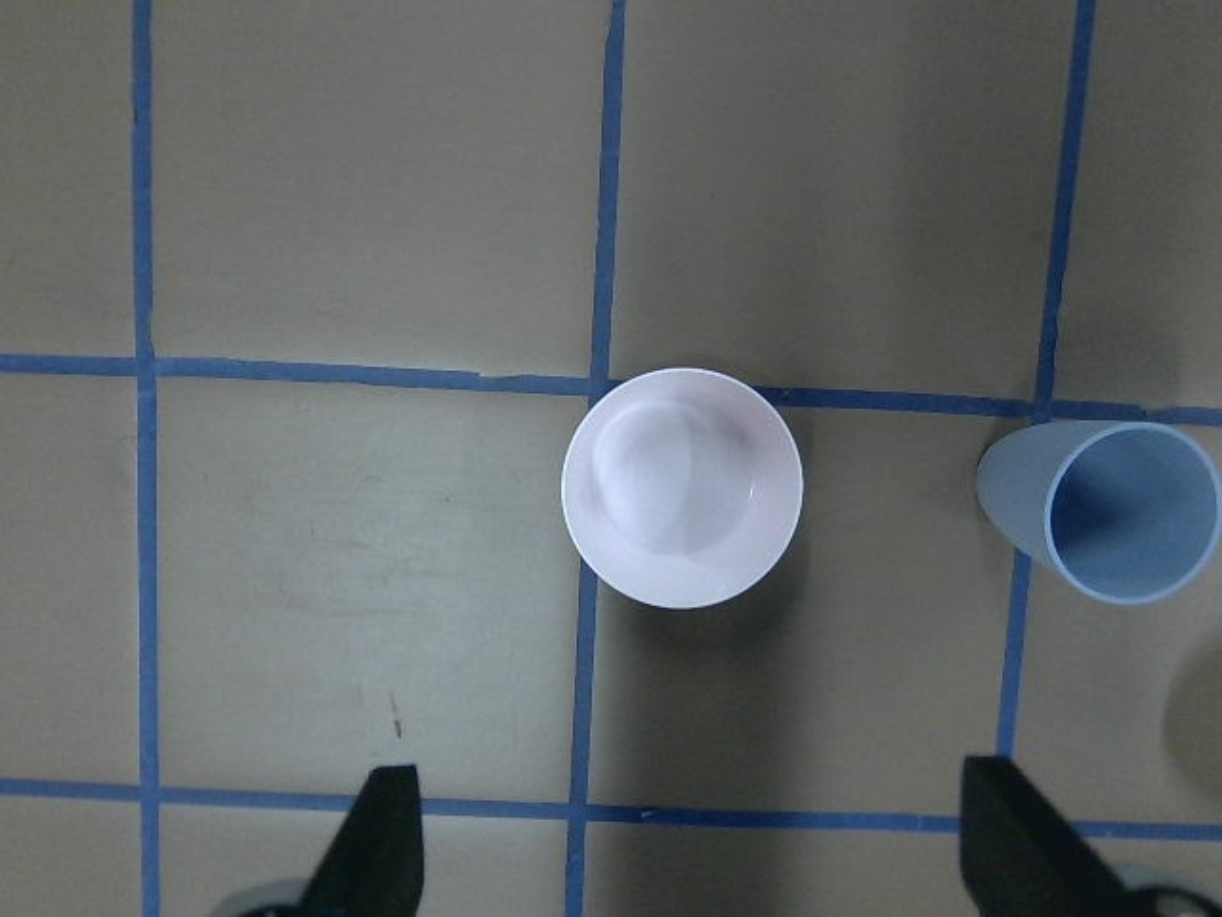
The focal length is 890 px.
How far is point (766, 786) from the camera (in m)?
0.501
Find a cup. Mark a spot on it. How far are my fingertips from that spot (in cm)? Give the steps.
Where the fingertips would meet: pixel (684, 779), depth: about 16.0 cm
Cup: pixel (1114, 505), depth: about 44.2 cm
Forward = object depth - fingertip depth = 44.2 - 16.0 = 28.2 cm
Right of the fingertips: about 23.7 cm
Down from the fingertips: about -3.6 cm
Straight-line distance = sqrt(forward^2 + right^2 + down^2) = sqrt(28.2^2 + 23.7^2 + (-3.6)^2) = 37.0 cm
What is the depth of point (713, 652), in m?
0.491
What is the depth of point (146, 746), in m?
0.492
